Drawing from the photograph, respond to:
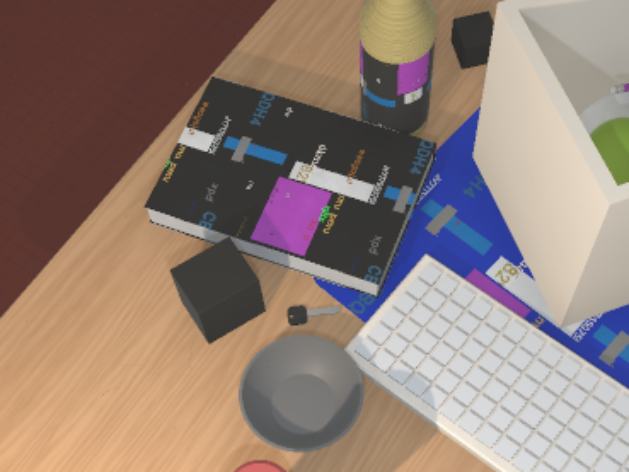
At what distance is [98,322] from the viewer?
0.98m

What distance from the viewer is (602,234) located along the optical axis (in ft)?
2.65

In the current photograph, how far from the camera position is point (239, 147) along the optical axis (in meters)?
1.04

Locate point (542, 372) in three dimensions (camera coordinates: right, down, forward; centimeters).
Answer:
(20.2, 12.0, 92.1)

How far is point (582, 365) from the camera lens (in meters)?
0.93

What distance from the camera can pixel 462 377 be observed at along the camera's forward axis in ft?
3.03

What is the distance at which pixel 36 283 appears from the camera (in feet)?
3.31

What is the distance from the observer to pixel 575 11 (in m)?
0.89

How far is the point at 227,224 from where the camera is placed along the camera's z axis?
3.266ft

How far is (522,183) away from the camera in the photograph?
3.069ft
